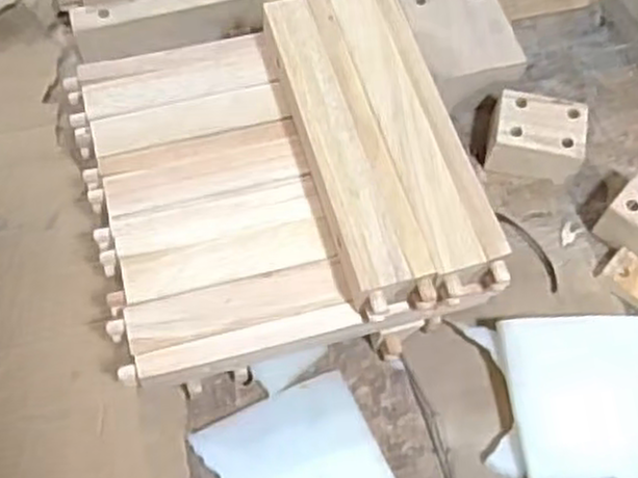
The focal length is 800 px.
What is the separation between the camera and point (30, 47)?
0.719 m

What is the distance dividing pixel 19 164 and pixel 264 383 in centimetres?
28.4

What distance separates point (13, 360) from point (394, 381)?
288mm

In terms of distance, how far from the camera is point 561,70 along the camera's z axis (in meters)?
0.746

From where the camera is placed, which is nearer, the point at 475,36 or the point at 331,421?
the point at 331,421

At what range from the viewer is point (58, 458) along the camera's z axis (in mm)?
575

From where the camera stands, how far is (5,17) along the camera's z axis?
0.727m

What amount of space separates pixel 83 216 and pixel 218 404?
193 mm

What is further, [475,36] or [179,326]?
[475,36]

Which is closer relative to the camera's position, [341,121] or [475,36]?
[341,121]

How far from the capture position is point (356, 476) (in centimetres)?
55.7

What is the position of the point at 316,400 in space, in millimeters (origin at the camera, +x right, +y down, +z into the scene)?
(-2, 118, 594)

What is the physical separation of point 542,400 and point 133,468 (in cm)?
29.4

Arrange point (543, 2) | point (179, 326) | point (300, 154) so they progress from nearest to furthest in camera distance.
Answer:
point (179, 326) < point (300, 154) < point (543, 2)

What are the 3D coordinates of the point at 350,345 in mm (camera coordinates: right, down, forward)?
(24, 82, 624)

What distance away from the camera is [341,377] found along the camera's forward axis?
1.971 feet

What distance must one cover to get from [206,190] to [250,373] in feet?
0.463

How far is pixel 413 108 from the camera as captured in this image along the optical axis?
575 mm

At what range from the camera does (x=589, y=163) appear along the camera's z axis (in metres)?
0.698

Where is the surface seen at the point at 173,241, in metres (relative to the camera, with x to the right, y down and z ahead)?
(-0.103, 0.002, 0.566)

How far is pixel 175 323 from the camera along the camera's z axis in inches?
21.39

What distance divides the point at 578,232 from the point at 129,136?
1.214 feet

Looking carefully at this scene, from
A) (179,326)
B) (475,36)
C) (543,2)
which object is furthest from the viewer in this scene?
(543,2)
